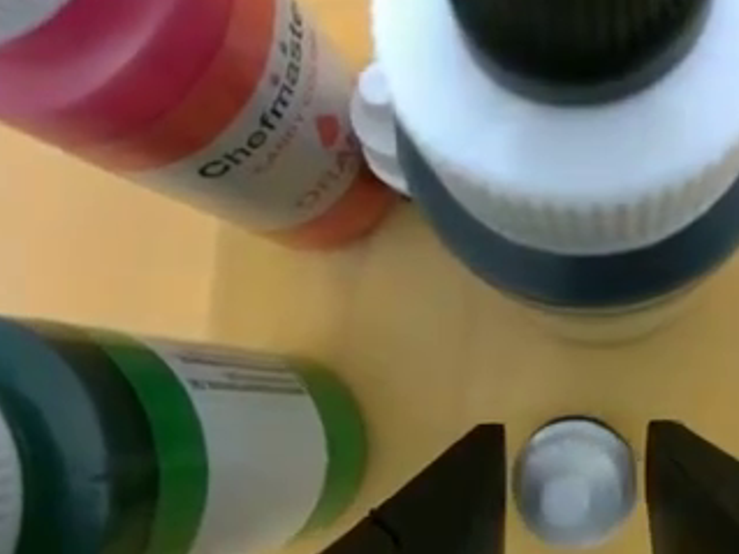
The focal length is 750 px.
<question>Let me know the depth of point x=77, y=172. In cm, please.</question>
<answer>about 16.8 centimetres</answer>
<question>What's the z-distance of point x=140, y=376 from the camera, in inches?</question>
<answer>about 3.4 inches</answer>
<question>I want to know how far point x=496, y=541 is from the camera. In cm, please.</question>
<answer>about 8.6 centimetres</answer>
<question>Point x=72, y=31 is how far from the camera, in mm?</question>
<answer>about 76 millimetres</answer>
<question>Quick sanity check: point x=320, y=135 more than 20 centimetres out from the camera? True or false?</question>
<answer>false</answer>
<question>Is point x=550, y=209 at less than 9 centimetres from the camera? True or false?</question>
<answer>true</answer>
